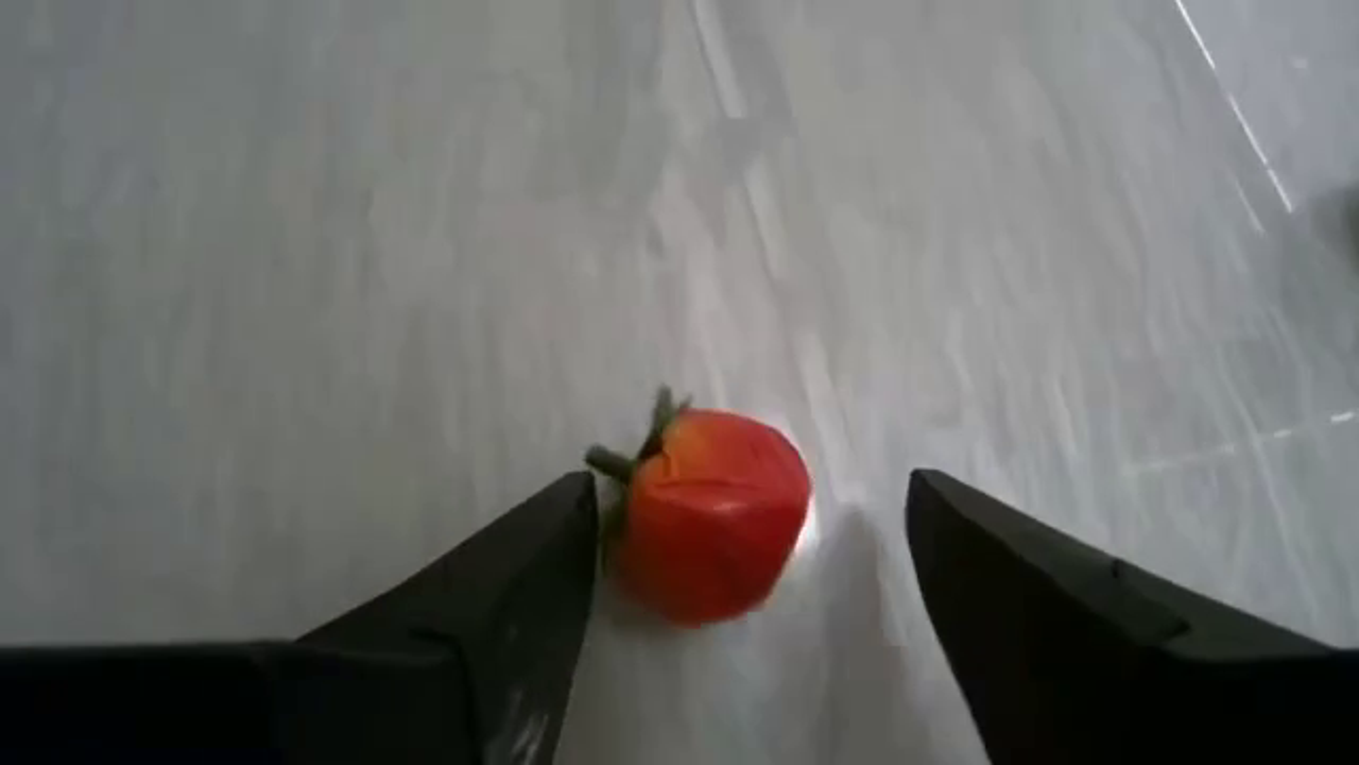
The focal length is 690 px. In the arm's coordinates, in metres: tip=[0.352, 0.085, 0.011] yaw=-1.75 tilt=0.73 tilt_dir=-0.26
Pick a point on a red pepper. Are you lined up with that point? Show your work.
Red pepper: pixel (706, 528)
Where the gripper would land if lowered straight down: (752, 505)
Offset right in the image ~ -0.008 m
Offset up in the image ~ -0.005 m
Image right, in the arm's axes = (cos(yaw), sin(yaw)) = (cos(-1.75), sin(-1.75)) = (-0.178, -0.984)
Image up, in the arm's axes = (-sin(yaw), cos(yaw)) = (0.984, -0.178)
Move = offset right * image right + offset up * image up = -0.008 * (-0.178, -0.984) + (-0.005) * (0.984, -0.178) = (-0.003, 0.009) m
Target = tip + move = (0.352, 0.085) + (-0.003, 0.009) = (0.349, 0.094) m
Length of the move = sqrt((-0.003)**2 + 0.009**2) = 0.009 m
Lined up (within 0.02 m)? 0.009 < 0.02, so yes
